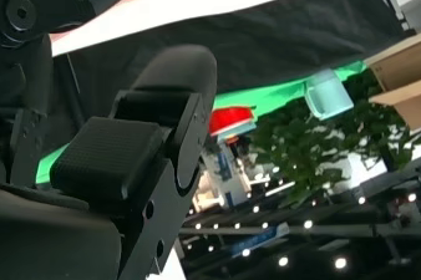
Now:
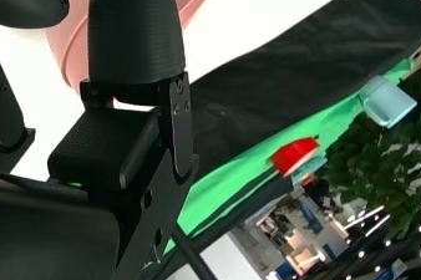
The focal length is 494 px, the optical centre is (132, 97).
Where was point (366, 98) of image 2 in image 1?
[311, 87]
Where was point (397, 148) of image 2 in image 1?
[322, 130]
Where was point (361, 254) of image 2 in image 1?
[256, 209]
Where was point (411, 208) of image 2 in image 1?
[313, 185]
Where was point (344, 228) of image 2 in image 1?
[249, 182]
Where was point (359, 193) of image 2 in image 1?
[273, 159]
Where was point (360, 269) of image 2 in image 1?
[250, 221]
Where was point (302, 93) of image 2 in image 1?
[254, 64]
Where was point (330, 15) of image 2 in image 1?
out of view
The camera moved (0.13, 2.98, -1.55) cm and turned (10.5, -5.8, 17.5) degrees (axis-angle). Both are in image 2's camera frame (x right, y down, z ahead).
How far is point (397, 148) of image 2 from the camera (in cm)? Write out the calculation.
Same point in image 1: (322, 130)
Lens distortion: small
With the camera's turn undone = (322, 130) rotated by (-10.5, 5.8, -17.5) degrees = (401, 154)
Parallax in y = 154 - 148 = 6 px, too small to triangulate
Estimated depth ~ 326.0 cm
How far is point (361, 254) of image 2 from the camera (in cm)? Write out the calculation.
Same point in image 1: (256, 209)
Lens distortion: small
With the camera's turn undone = (256, 209) rotated by (-10.5, 5.8, -17.5) degrees = (364, 258)
Parallax in y = 258 - 254 = 4 px, too small to triangulate
Estimated depth ~ 627.3 cm
